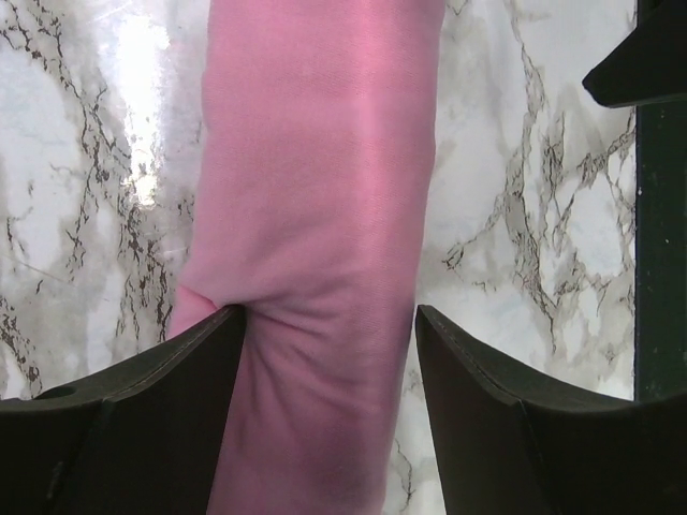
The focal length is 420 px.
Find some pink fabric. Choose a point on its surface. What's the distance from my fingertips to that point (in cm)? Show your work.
Where the fingertips would meet: at (328, 315), depth: about 14.9 cm
Pink fabric: at (320, 86), depth: about 11.8 cm
Forward = object depth - fingertip depth = 11.8 - 14.9 = -3.1 cm
Right of the fingertips: about -0.1 cm
Down from the fingertips: about -6.8 cm
Distance = sqrt(forward^2 + right^2 + down^2) = sqrt((-3.1)^2 + (-0.1)^2 + (-6.8)^2) = 7.5 cm
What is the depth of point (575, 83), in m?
0.22
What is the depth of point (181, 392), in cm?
9.6
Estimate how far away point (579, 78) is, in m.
0.23
